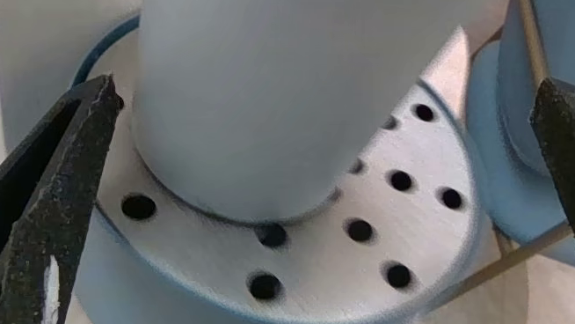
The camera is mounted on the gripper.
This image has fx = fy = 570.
Compute the depth of the drip tray at (x=323, y=252) in camera coordinates. Reply in plain English.
Answer:
As far as I can tell, the drip tray at (x=323, y=252) is 15.2 cm from the camera.
Camera distance of point (x=350, y=35)? Reply in plain English.
Answer:
From the viewpoint of this photo, point (x=350, y=35) is 10.7 cm away.
i need the depth for point (x=221, y=237)
Reply in plain English.
Answer:
The z-distance from the camera to point (x=221, y=237) is 14.9 cm.
Of point (x=345, y=179) and point (x=203, y=128), is the latter farther from the camera? Write 1 for yes and 0 for no.
Answer:
0
What's the depth to point (x=251, y=112)? Reply in plain English.
Answer:
Relative to the camera, point (x=251, y=112) sits at a depth of 12.4 cm.
What distance is point (x=152, y=190) from the camera at? Reply in plain English.
Answer:
Seen from the camera, point (x=152, y=190) lies at a depth of 15.3 cm.
Point (x=344, y=70) — depth? Reply in plain English.
Answer:
As far as I can tell, point (x=344, y=70) is 11.4 cm from the camera.
